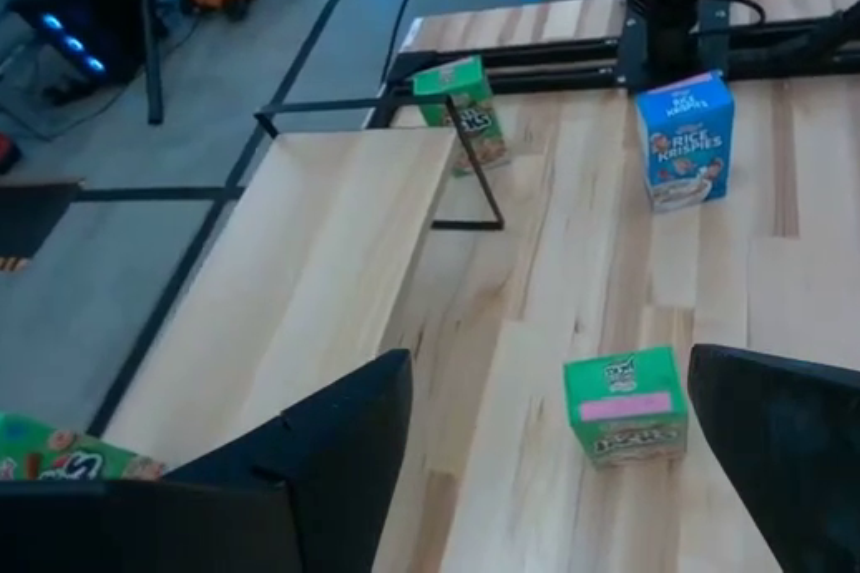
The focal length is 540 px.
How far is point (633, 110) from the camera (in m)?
0.634
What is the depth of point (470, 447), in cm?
46.8
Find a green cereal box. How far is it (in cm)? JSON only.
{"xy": [625, 401], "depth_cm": 33.0}
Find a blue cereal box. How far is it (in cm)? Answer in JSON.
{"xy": [684, 108], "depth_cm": 44.7}
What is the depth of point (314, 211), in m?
0.457
